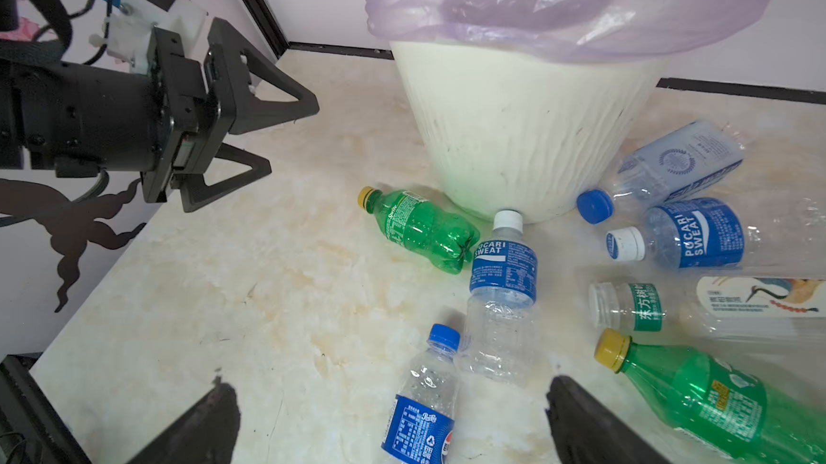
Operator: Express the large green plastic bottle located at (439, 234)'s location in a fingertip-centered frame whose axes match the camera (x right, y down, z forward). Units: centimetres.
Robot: (5.2, -2.9, 25.7)
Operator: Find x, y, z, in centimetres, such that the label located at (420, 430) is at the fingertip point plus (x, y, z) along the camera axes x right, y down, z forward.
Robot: (2.4, 12.0, 17.3)
